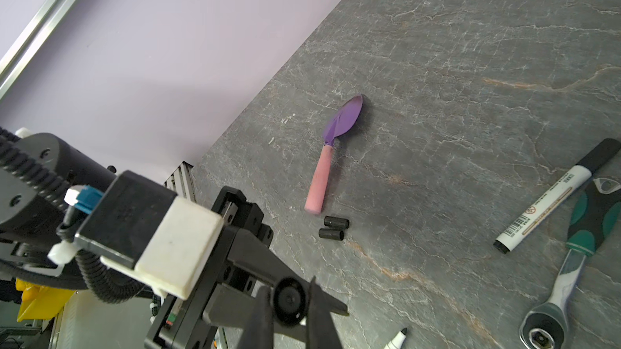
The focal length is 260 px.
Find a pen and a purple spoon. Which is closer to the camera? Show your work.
Pen: pixel (577, 180), depth ≈ 24.4 cm
Purple spoon: pixel (340, 124), depth ≈ 42.5 cm
Depths: 24.4 < 42.5
Closer: pen
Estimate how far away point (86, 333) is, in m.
0.619
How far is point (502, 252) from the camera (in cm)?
25.4
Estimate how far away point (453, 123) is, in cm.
34.1
